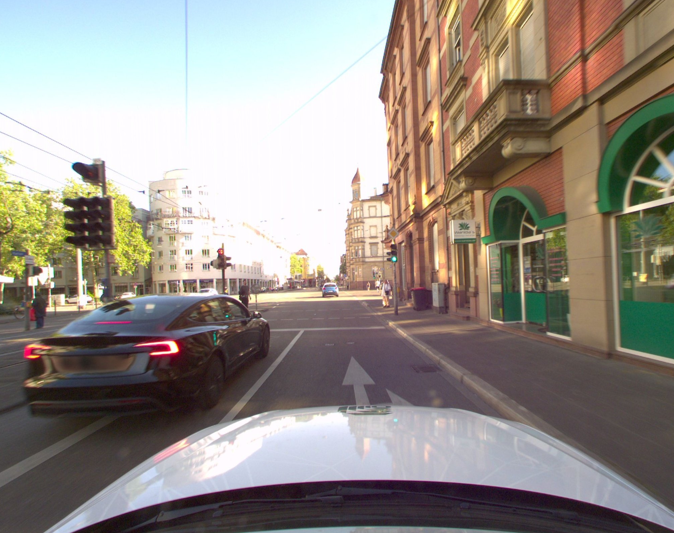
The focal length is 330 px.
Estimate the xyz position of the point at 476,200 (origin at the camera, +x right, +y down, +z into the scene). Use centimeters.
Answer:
(437, -201, 992)

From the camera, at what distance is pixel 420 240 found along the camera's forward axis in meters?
16.6

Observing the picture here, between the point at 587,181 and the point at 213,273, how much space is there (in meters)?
68.5

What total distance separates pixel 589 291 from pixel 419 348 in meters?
3.49

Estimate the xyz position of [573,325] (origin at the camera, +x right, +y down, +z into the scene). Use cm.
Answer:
(449, 109, 580)

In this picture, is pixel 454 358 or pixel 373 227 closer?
pixel 454 358

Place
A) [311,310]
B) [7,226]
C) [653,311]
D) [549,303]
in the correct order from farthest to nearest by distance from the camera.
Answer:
[7,226]
[311,310]
[549,303]
[653,311]

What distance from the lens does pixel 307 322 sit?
13.5 m

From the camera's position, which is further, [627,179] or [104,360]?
[627,179]

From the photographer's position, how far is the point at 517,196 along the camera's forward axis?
7179 mm

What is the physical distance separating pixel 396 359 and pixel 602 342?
3577mm

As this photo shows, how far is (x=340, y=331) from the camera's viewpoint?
1046cm

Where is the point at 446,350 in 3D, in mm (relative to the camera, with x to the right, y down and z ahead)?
(2326, 1748, 6628)

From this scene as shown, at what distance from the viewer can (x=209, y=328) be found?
4379 mm

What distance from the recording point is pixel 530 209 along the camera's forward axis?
6.82m

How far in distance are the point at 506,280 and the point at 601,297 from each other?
3.82 m

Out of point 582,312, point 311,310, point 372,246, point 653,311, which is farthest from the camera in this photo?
point 372,246

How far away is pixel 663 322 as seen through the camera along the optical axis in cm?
427

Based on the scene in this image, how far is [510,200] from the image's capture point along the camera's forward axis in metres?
8.05

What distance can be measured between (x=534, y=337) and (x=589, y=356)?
1763 millimetres

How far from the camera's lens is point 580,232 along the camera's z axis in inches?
222

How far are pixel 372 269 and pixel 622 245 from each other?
197 feet

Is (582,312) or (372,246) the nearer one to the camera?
(582,312)
